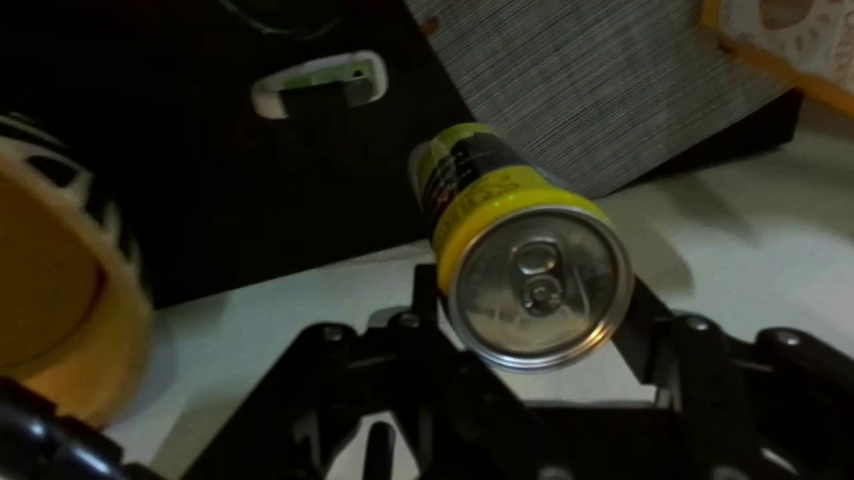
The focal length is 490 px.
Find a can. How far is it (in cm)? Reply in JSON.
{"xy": [535, 277], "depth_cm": 15.1}
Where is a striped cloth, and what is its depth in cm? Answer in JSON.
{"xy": [603, 82], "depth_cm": 45.5}
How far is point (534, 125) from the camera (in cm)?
46.8
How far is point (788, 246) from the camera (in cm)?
46.5
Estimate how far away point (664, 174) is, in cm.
52.9
